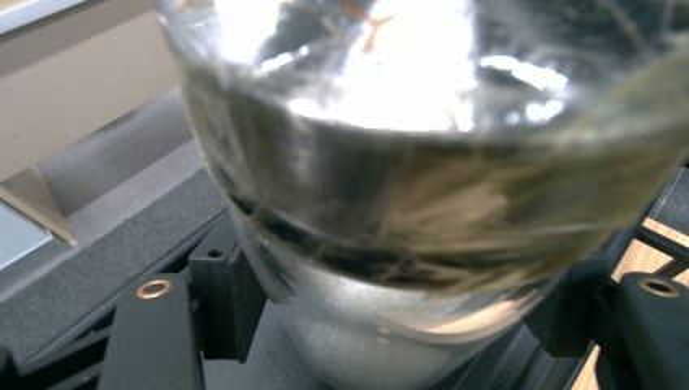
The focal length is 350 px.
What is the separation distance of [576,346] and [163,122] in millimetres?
1909

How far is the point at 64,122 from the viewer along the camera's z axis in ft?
3.689

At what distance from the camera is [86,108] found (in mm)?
1135

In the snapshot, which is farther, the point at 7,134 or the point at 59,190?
the point at 59,190

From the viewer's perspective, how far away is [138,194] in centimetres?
143.9

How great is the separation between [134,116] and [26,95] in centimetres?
72.1

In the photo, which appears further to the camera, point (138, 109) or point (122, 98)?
point (138, 109)

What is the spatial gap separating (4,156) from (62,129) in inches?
7.17

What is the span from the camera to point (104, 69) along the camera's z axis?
1.102 metres

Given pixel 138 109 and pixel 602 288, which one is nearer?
pixel 602 288

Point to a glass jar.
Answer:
[390,163]

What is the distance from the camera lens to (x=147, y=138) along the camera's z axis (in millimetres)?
1631

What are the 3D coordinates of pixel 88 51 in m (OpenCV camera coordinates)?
(-0.775, -0.436, 1.057)

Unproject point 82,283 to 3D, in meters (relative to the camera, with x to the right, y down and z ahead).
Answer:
(-0.915, 0.307, 1.217)

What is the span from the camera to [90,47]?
41.57 inches

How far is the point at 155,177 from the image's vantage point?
58.75 inches

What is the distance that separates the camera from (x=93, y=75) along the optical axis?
3.594ft

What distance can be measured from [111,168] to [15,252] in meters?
0.454
